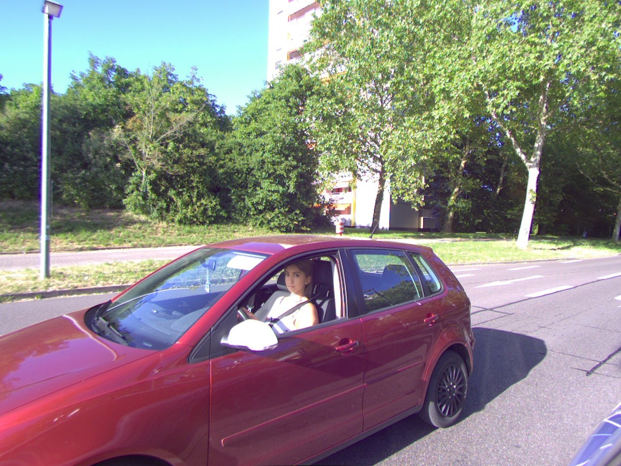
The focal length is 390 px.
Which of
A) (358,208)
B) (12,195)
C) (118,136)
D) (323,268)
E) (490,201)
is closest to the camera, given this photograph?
(323,268)

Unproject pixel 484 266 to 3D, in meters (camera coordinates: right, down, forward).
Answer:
(7.02, 1.30, 15.64)

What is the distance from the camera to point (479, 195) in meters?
41.0

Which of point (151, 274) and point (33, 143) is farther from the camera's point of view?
point (33, 143)

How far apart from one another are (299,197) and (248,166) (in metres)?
3.64

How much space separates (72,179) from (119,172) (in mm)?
2030

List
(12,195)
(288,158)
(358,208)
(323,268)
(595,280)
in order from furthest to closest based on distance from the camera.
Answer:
(358,208) → (288,158) → (12,195) → (595,280) → (323,268)

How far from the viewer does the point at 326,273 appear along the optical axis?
4.06 meters

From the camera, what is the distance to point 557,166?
1665 inches

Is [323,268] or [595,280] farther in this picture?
[595,280]

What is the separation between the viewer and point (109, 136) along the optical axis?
19.7m

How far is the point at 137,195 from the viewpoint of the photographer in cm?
1849

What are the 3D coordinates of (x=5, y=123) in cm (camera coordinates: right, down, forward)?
(-1617, -558, 2021)

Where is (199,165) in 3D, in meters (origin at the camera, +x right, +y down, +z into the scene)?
(-6.33, -3.71, 21.79)

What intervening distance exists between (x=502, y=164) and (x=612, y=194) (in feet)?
76.5

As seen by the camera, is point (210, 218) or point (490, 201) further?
point (490, 201)

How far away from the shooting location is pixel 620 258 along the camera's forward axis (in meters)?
21.5

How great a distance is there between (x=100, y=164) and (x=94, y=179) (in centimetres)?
79

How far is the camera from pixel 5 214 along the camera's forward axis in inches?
640

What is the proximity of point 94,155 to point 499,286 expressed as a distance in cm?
1908

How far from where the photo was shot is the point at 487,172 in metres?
40.3

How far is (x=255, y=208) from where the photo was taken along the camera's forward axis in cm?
2237

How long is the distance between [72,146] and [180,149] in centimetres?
523
